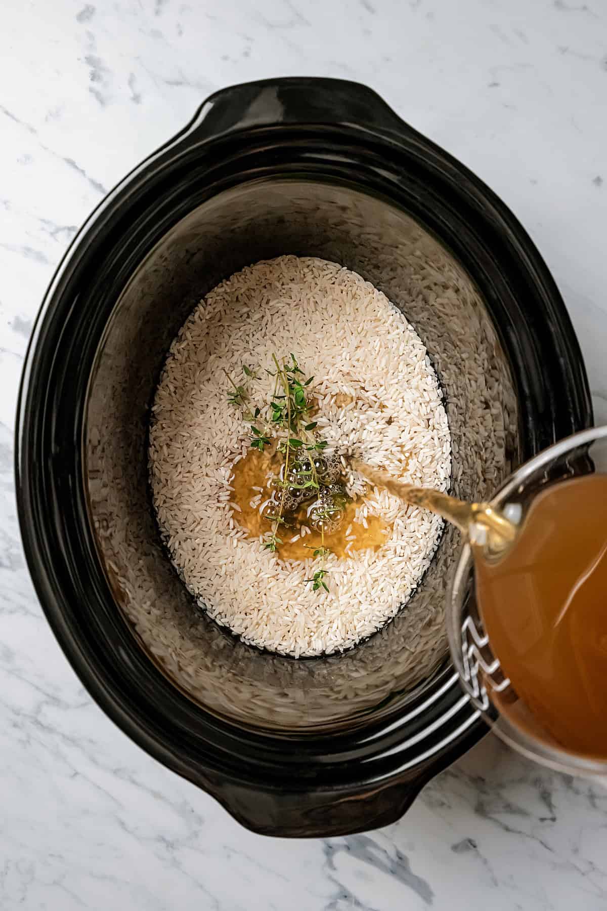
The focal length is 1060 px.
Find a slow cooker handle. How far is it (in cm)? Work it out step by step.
Location: (292, 108)
Edge pixels: (198, 111), (390, 108)
Apparent size = sqrt((390 - 198)^2 + (111 - 108)^2) = 192 px
Real size ≈ 8.7 cm
Distance = focal length * real size / apparent size = 1060 * 8.7 / 192 = 48.0 cm
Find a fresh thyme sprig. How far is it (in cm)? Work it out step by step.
Location: (293, 452)
Edge pixels: (273, 355), (328, 590)
Apparent size = sqrt((328 - 273)^2 + (590 - 355)^2) = 241 px
Real size ≈ 13.1 cm
Distance = focal length * real size / apparent size = 1060 * 13.1 / 241 = 57.6 cm
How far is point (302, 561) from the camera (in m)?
0.582
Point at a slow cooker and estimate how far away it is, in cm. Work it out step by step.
Location: (103, 417)
Edge pixels: (235, 816), (322, 84)
Apparent size = sqrt((322 - 235)^2 + (816 - 84)^2) = 737 px
Real size ≈ 34.9 cm
Distance = focal length * real size / apparent size = 1060 * 34.9 / 737 = 50.2 cm
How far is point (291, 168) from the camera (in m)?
0.506
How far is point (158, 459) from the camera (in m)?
0.581
